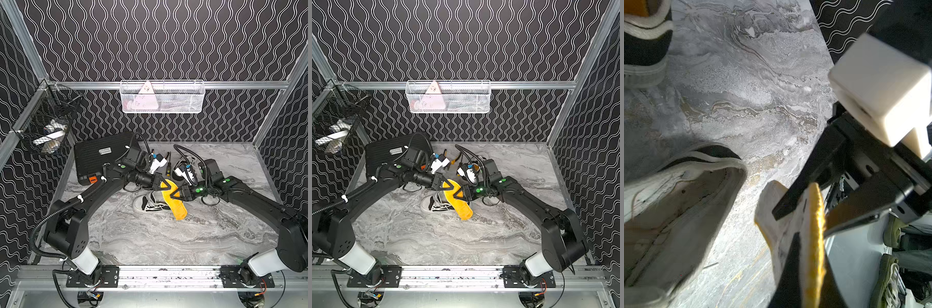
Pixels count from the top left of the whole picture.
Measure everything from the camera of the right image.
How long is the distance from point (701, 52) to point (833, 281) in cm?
31.0

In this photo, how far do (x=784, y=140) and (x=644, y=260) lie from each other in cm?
25.2

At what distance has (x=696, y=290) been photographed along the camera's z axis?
24.7 centimetres

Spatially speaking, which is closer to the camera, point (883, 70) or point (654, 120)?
point (883, 70)

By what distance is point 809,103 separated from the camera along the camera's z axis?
43.3 centimetres

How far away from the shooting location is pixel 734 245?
0.928 feet

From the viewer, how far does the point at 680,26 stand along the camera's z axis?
0.847ft

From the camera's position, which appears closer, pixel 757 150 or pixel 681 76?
pixel 681 76

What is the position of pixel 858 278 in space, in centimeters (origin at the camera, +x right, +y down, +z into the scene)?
(24.5, 35.4, 50.2)

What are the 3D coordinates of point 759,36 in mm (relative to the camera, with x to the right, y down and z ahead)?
(-35, -219, 345)

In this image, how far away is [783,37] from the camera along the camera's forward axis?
1.284ft

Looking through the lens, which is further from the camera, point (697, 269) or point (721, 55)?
point (721, 55)

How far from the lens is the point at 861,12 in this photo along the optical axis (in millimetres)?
441

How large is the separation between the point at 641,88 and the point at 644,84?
21 mm

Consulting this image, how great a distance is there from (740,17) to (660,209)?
31.3cm

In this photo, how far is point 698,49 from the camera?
0.887ft

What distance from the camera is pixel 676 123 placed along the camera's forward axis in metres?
0.247
